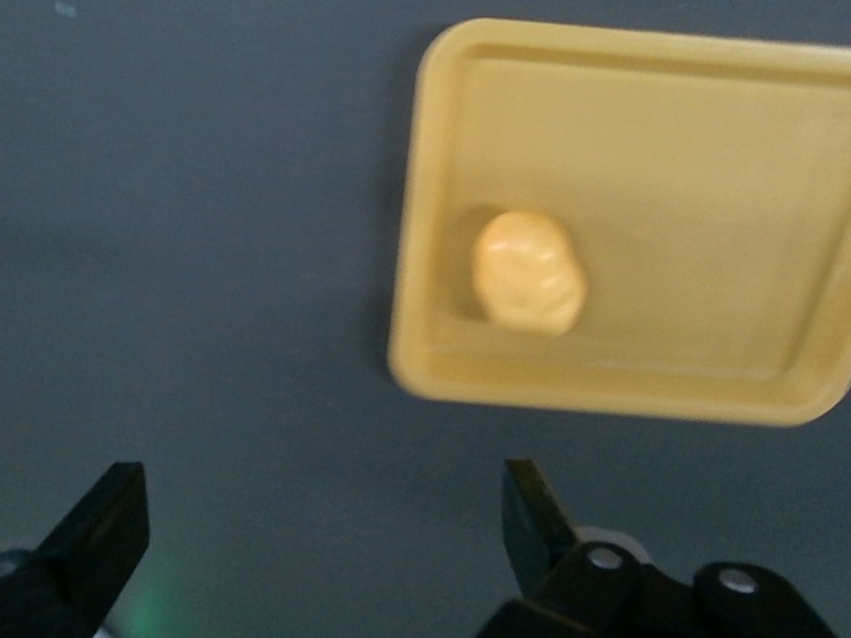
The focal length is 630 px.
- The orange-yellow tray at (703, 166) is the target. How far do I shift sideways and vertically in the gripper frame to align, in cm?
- 23.6 centimetres right, then 10.6 centimetres up.
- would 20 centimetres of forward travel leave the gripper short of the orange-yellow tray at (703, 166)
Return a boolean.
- True
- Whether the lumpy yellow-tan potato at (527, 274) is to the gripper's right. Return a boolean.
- True
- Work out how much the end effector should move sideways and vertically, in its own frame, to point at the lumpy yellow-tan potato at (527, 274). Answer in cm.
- 11.6 centimetres right, then 3.5 centimetres up.
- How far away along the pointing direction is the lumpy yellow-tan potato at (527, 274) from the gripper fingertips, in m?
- 0.250 metres.
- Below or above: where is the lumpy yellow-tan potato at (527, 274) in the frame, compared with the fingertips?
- Above.
